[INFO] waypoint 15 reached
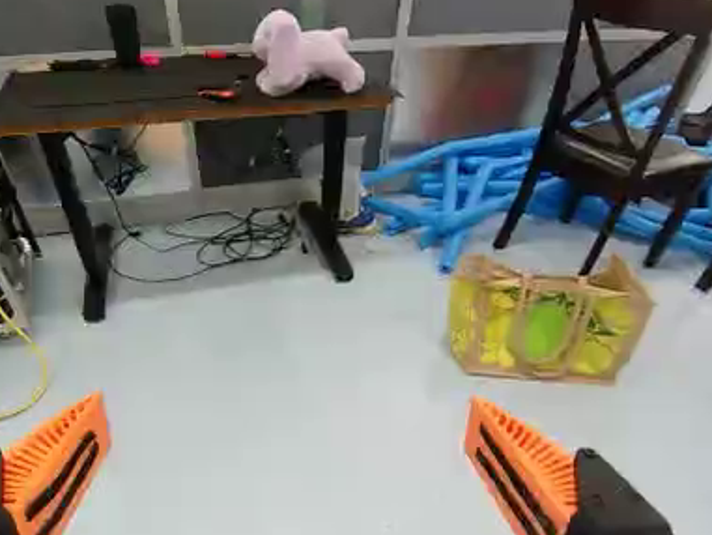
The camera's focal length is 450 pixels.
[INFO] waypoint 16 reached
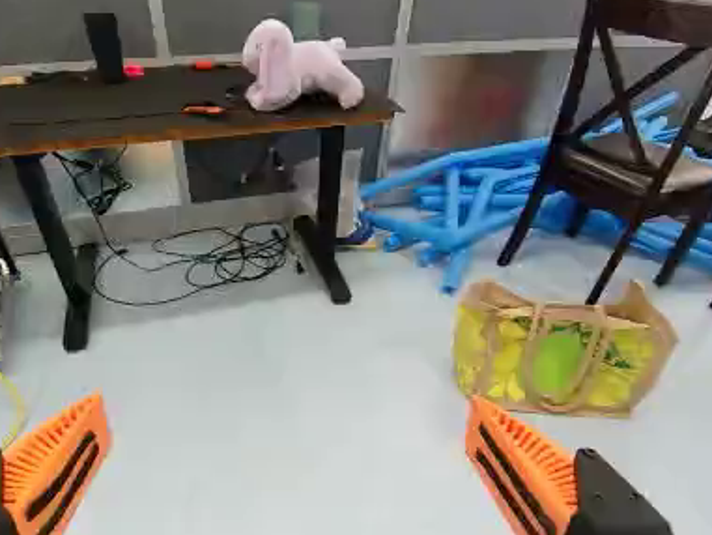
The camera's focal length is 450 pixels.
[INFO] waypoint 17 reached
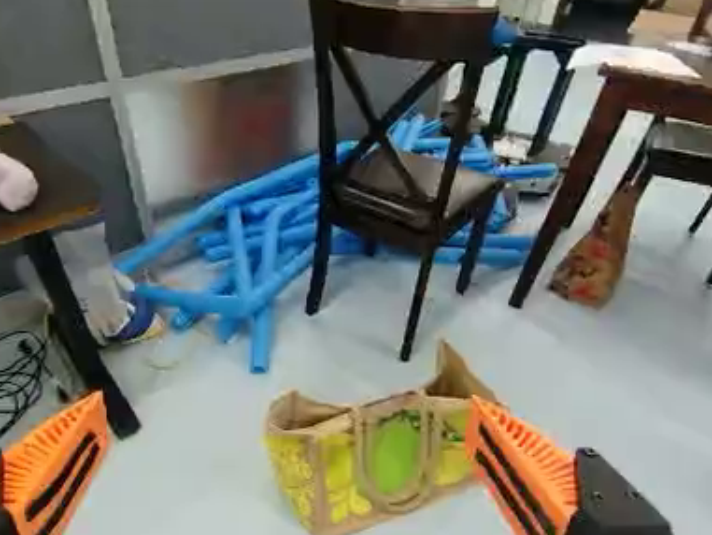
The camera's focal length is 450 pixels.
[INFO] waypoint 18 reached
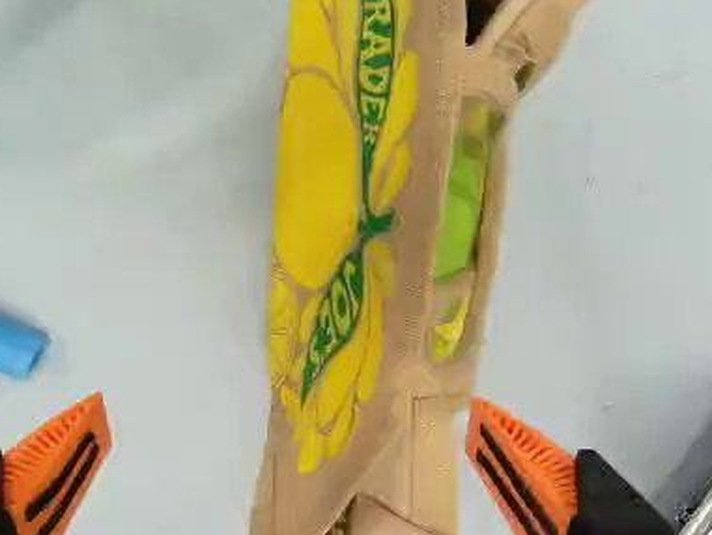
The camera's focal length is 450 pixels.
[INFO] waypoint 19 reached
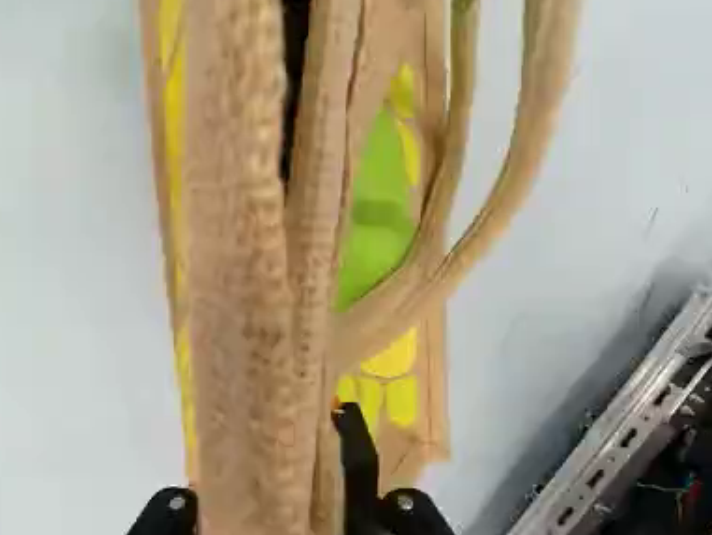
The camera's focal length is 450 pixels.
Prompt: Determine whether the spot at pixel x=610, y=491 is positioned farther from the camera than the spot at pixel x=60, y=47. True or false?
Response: true

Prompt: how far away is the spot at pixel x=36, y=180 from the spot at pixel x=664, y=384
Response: 0.62 m

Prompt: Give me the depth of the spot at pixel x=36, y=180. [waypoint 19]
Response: 0.39 m

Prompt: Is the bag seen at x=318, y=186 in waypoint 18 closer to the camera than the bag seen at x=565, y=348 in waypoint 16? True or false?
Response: true

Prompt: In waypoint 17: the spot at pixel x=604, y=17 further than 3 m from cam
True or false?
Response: true

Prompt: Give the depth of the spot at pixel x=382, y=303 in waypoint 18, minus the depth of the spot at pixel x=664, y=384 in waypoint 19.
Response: -0.21 m

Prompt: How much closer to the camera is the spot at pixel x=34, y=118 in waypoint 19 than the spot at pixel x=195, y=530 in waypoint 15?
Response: 0.50 m

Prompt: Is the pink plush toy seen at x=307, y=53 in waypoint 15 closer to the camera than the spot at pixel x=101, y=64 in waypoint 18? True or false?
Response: false

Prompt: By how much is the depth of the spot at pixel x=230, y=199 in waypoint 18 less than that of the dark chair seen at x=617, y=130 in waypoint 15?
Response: 1.00 m

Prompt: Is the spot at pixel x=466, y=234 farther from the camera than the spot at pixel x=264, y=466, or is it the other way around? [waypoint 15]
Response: the spot at pixel x=466, y=234

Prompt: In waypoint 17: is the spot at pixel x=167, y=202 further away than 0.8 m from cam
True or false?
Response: true

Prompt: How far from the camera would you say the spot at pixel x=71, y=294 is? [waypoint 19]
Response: 0.41 m

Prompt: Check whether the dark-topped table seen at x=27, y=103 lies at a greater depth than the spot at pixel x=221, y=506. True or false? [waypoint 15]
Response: true

